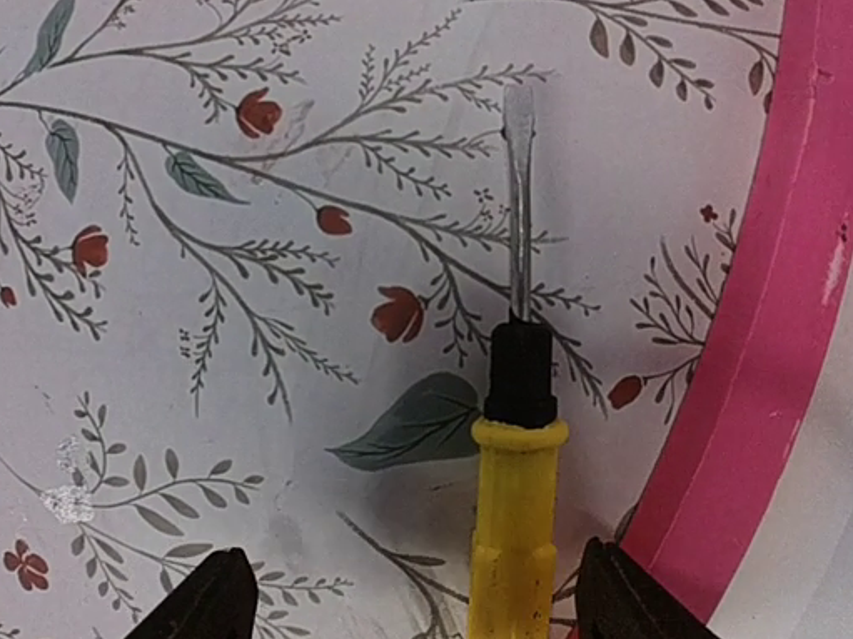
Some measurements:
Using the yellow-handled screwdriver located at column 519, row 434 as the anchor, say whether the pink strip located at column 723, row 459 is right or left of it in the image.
right
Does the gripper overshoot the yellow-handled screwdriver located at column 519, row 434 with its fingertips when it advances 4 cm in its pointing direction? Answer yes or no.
yes
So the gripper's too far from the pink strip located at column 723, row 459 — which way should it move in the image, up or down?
up
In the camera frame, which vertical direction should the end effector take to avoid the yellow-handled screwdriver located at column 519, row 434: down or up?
down
